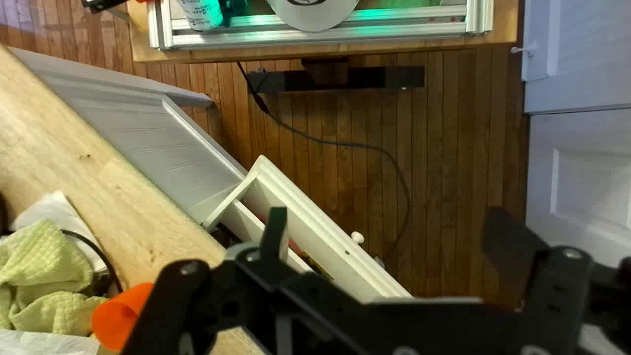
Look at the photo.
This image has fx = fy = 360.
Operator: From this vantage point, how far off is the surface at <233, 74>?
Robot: approximately 1.43 metres
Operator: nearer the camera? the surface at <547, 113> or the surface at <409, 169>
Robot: the surface at <547, 113>
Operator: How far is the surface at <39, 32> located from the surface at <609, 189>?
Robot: approximately 2.06 metres
